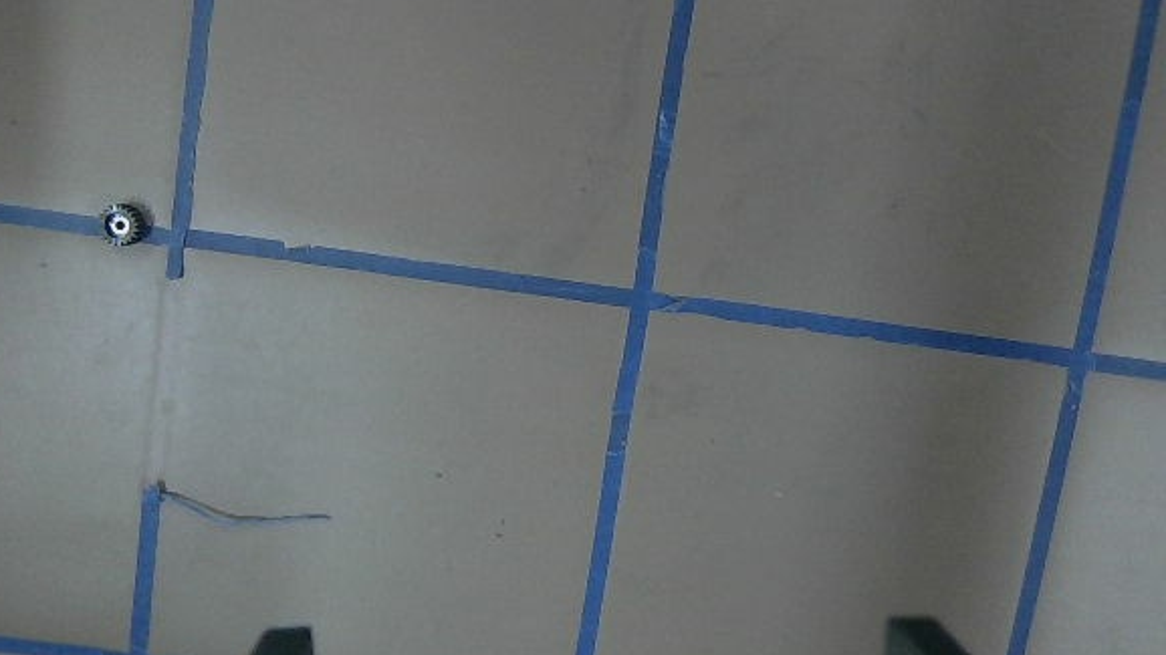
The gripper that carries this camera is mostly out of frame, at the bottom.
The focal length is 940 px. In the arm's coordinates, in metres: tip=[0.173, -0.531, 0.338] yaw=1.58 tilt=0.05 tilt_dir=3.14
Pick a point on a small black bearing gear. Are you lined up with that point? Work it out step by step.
Small black bearing gear: at (124, 220)
Where the gripper would land: (549, 374)
Gap right in the image ≈ -0.220 m
Gap up in the image ≈ 0.088 m
Image right, in the arm's axes = (cos(yaw), sin(yaw)) = (cos(1.58), sin(1.58)) = (-0.009, 1.000)
Image up, in the arm's axes = (-sin(yaw), cos(yaw)) = (-1.000, -0.009)
Move = gap right × image right + gap up × image up = -0.220 × (-0.009, 1.000) + 0.088 × (-1.000, -0.009) = (-0.086, -0.221) m
Target = tip + move = (0.173, -0.531) + (-0.086, -0.221) = (0.087, -0.752) m
Length of the move = √((-0.086)² + (-0.221)²) = 0.237 m
Lined up (within 0.02 m)? 0.237 ≥ 0.02, so no
